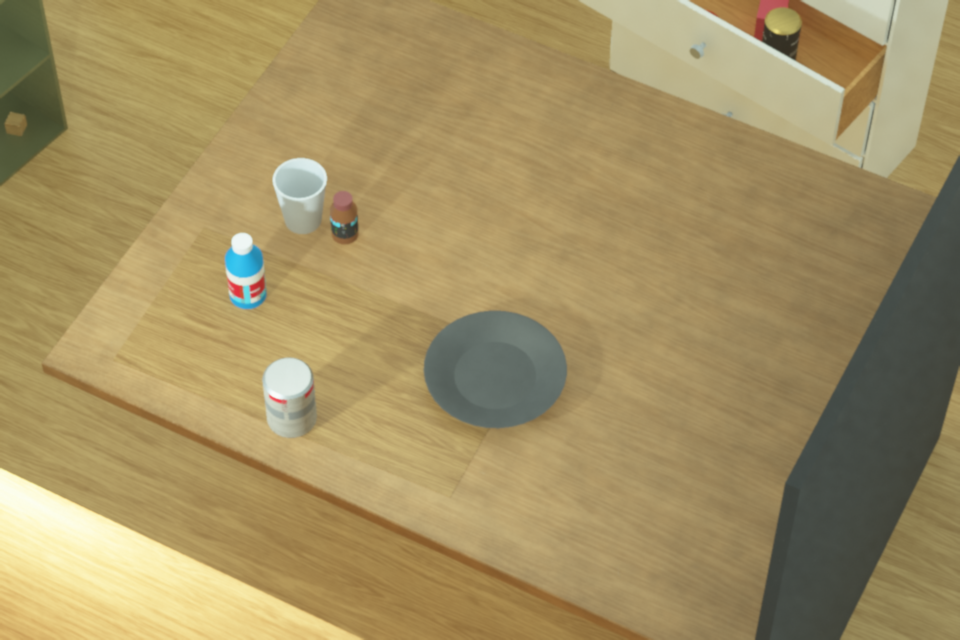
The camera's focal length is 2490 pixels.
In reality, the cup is 0.07m wide.
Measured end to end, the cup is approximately 0.12m.
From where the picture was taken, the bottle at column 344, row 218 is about 3.85m away.
